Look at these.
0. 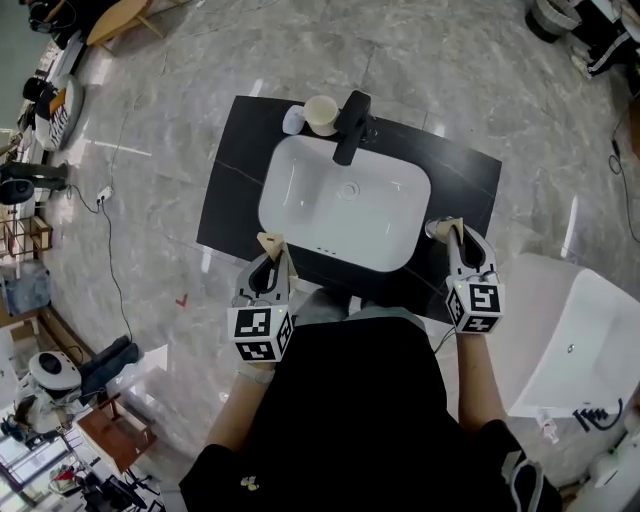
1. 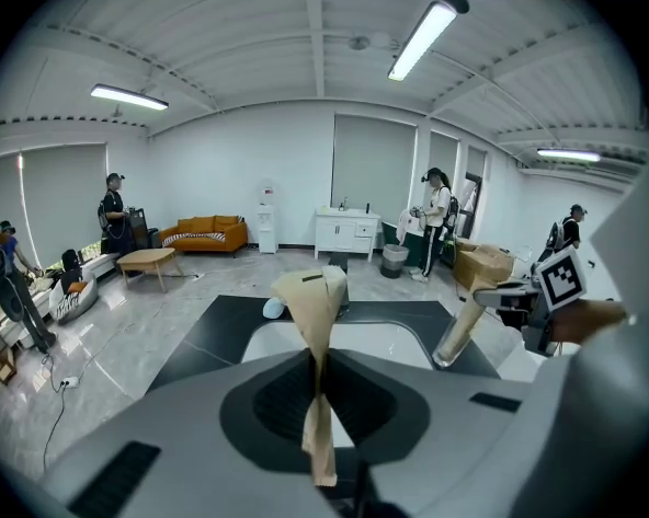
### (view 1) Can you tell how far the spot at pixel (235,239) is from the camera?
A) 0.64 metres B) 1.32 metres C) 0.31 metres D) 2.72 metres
D

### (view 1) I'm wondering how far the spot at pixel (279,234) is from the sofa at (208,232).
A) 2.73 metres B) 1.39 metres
B

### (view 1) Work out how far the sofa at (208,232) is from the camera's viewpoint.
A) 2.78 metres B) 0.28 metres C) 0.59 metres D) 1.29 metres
A

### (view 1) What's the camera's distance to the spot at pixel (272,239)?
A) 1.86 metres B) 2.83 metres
B

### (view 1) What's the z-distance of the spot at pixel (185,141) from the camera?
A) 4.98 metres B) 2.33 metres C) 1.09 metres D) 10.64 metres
B

